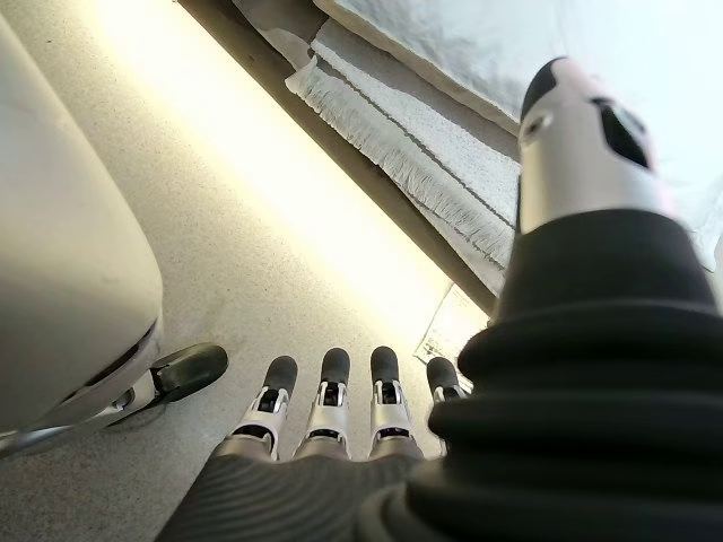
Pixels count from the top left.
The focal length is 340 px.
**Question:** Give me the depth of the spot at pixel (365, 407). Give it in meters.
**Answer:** 0.638 metres

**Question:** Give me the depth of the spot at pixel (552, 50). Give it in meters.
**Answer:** 0.426 metres

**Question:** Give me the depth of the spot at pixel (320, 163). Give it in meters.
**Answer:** 0.683 metres

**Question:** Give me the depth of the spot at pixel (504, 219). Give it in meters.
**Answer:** 0.520 metres

